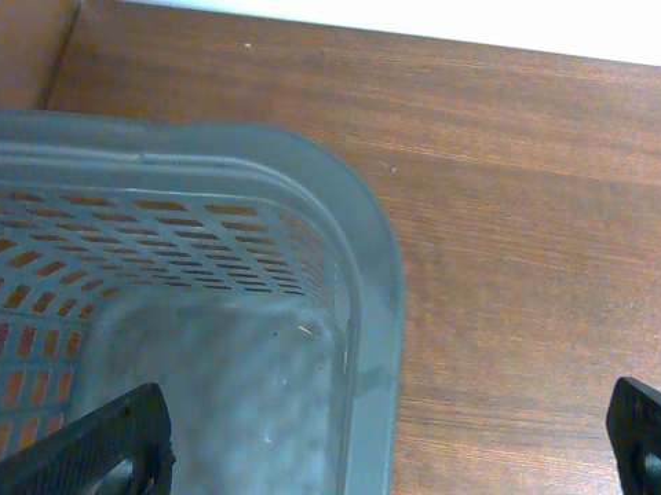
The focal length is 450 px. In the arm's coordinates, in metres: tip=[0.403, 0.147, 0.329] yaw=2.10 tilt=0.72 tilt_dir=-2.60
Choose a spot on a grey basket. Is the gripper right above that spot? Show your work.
Grey basket: at (174, 252)
Where the gripper would land: (388, 392)
Gap right in the picture ≈ -0.150 m
Gap up in the picture ≈ 0.083 m
Picture right, in the arm's axes = (cos(yaw), sin(yaw)) = (cos(2.10), sin(2.10)) = (-0.505, 0.863)
Picture up, in the arm's axes = (-sin(yaw), cos(yaw)) = (-0.863, -0.505)
Move = gap right * picture right + gap up * picture up = -0.150 * (-0.505, 0.863) + 0.083 * (-0.863, -0.505) = (0.004, -0.171) m
New position = tip + move = (0.403, 0.147) + (0.004, -0.171) = (0.407, -0.024) m
Distance to move = sqrt(0.004^2 + (-0.171)^2) = 0.171 m
Lined up (within 0.02 m)? 0.171 >= 0.02, so no
